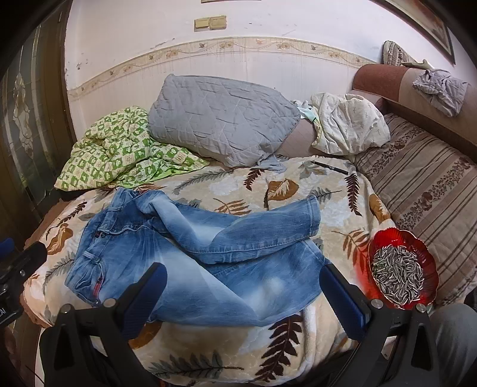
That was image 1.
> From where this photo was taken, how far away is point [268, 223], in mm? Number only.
307
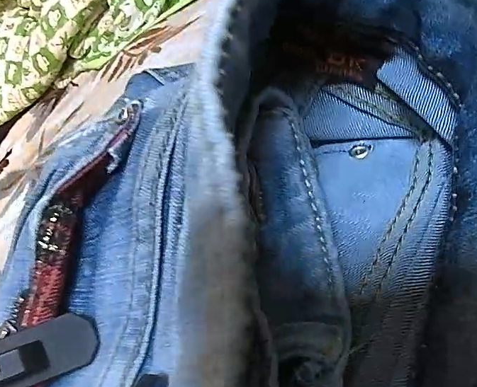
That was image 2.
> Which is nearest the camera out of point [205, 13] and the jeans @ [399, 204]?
jeans @ [399, 204]
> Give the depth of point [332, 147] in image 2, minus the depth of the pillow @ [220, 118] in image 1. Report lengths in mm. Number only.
-438
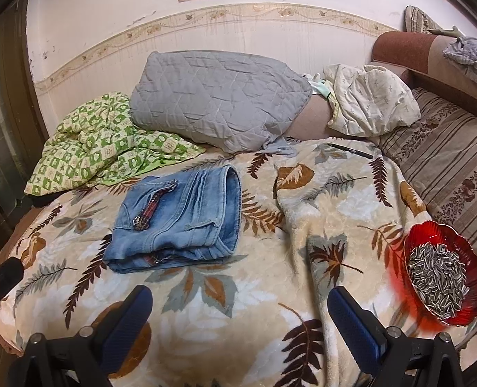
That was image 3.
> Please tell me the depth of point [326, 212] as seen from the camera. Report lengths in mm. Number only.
380
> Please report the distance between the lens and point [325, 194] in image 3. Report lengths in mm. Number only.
397
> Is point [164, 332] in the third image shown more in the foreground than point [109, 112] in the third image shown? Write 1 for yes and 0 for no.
1
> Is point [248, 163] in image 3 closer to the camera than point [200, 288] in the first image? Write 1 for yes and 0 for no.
0
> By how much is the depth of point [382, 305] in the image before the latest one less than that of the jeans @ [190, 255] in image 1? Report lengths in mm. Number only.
199
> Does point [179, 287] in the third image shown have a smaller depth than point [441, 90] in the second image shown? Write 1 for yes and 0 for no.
0
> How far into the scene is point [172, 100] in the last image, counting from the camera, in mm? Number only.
603
